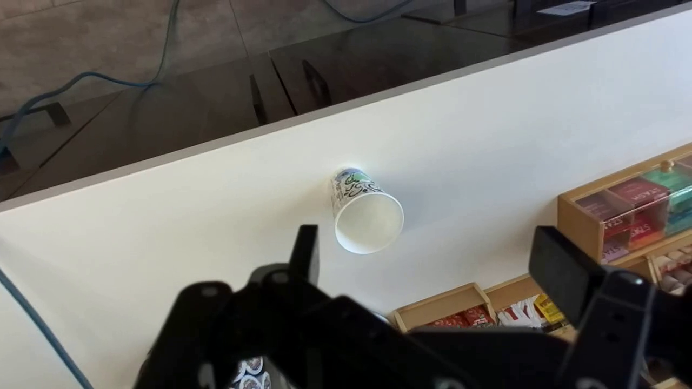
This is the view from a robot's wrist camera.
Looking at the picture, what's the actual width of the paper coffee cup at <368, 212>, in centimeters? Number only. 8.3
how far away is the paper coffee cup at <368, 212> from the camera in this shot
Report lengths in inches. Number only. 19.5
